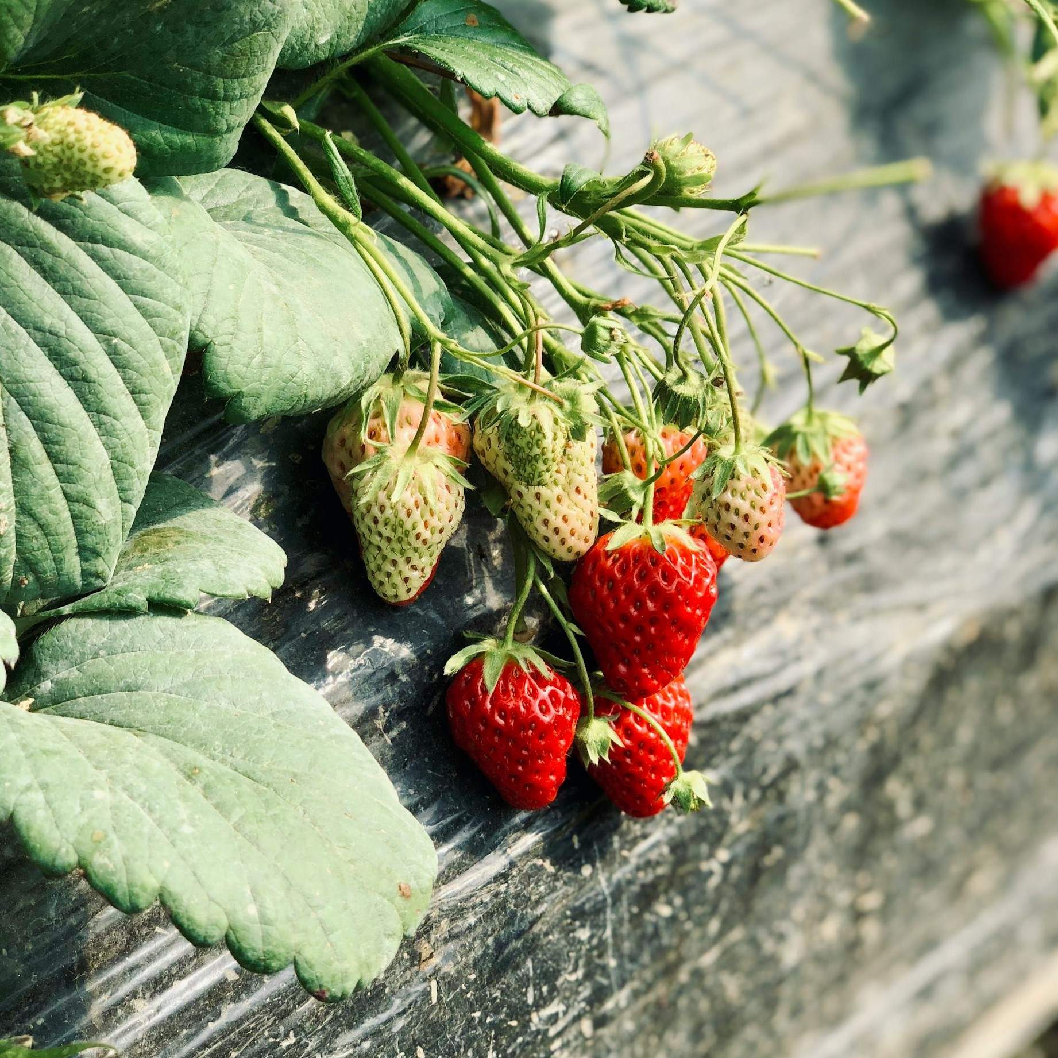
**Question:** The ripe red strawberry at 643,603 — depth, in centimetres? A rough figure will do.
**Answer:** 41 cm

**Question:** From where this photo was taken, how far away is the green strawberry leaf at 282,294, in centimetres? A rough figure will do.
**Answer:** 37 cm

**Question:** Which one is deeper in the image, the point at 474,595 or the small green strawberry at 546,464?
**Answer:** the point at 474,595

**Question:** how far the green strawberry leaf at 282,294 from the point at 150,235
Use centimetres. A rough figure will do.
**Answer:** 3 cm

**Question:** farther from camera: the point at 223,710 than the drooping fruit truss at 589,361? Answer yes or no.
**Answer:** no

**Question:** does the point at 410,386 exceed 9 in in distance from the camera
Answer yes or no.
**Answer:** yes

